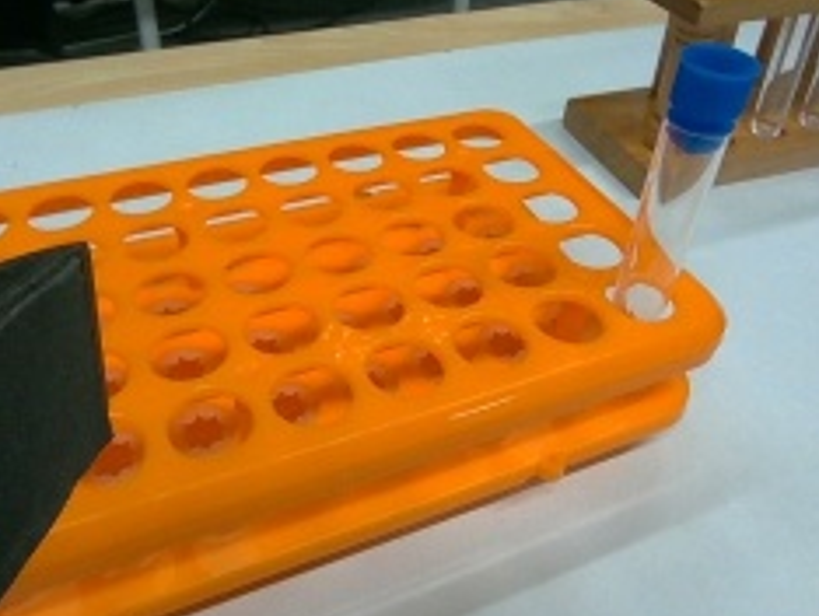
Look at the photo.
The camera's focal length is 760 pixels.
(1) Would a 1.4 inches slot accommodate the blue cap near (719, 71) widthwise?
Solution: Yes.
(2) Which one is deeper in the image, the orange plastic rack or the blue cap near (719, 71)?
Solution: The orange plastic rack.
